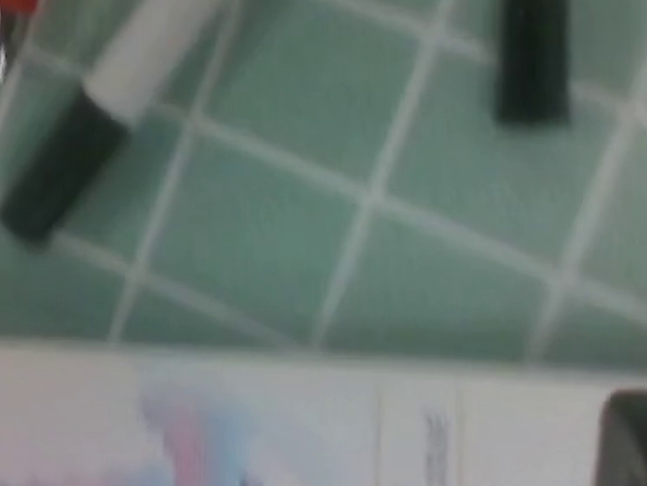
- Please tell me the depth of the spot at (89, 103) as seen from the camera.
- 253 mm
- i need the depth for the spot at (295, 243)
- 259 mm
- what is distance of the spot at (552, 386) to the camera
- 236 mm
- Is the spot at (620, 285) at less than 160 mm from the camera?
- nope
- Range to the spot at (375, 242)?
- 256 mm
- Estimate the distance between the camera and the spot at (592, 318).
- 249 mm
- What depth would a depth sensor at the camera report for the spot at (385, 52)?
- 257 mm
